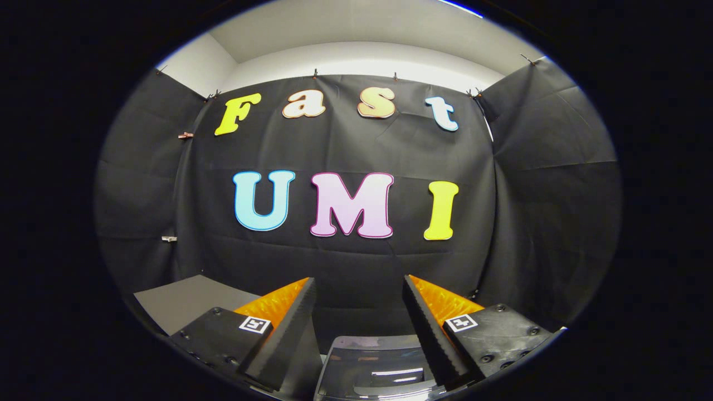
Locate a black cloth wall and estimate the distance from the camera (cm).
[356, 262], 73.8 centimetres

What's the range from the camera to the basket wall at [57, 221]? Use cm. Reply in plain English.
No basket wall in view, so I can't say.

What's the depth to the spot at pixel [421, 167]? Use cm. Reply in plain English.
74.9 centimetres.

